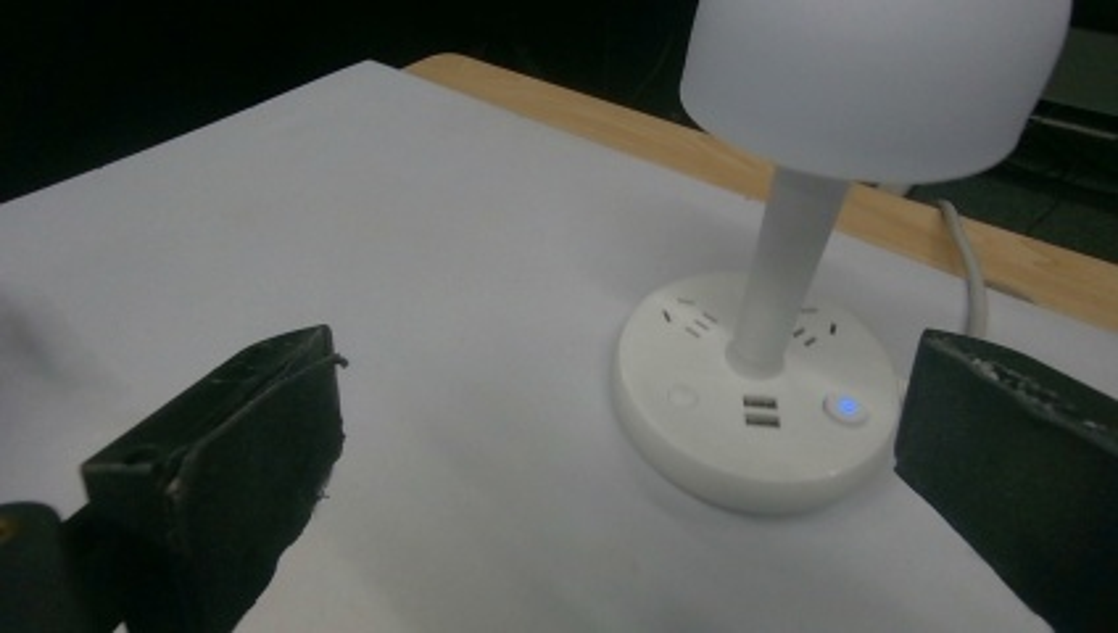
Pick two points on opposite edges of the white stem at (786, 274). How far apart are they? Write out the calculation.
True size ≈ 2.1 cm
Edge pixels: (751, 263), (811, 283)
Size in pixels = √((811 − 751)² + (283 − 263)²) = 63 px
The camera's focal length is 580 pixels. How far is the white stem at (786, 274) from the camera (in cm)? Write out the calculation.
Depth = focal length × true size / size in pixels = 580 × 2.1 / 63 = 19.3 cm
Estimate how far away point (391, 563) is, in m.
0.214
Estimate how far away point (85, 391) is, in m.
0.274
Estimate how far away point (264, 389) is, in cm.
6.8
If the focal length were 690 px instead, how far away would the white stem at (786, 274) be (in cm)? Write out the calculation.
Depth = focal length × true size / size in pixels = 690 × 2.1 / 63 = 23.0 cm
